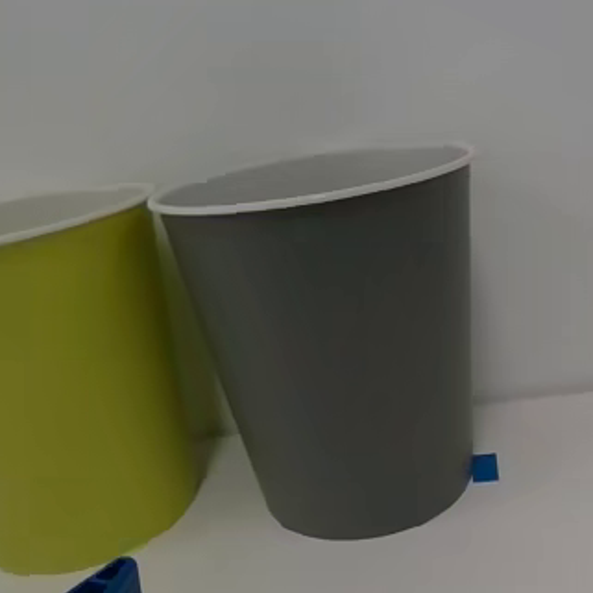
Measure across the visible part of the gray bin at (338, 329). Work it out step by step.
Physical size ≈ 28.1 cm
Opposite edges: (308, 158), (351, 538)
Size in the image = sqrt((351 - 308)^2 + (538 - 158)^2) = 382 px
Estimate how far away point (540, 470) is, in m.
0.530
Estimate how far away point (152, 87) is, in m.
0.528
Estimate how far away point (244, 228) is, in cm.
37.0
